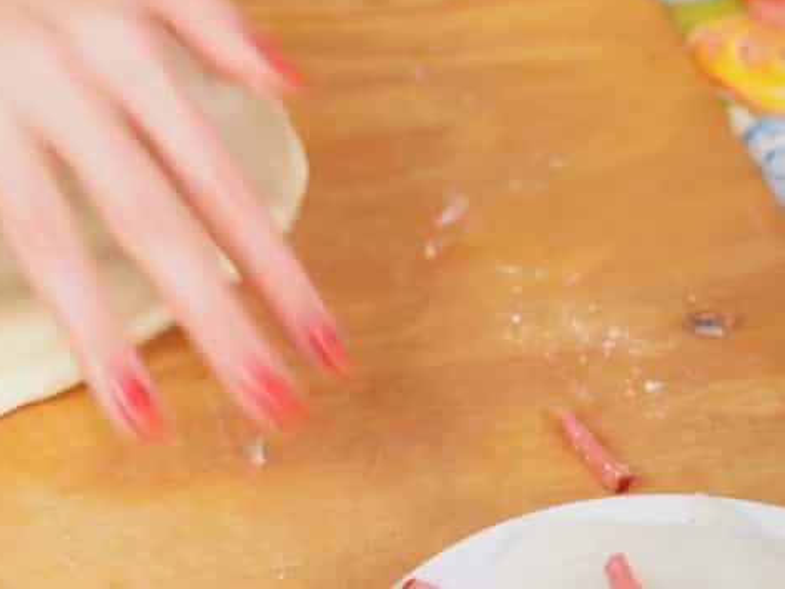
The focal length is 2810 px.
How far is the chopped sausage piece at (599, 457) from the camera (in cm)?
73.3
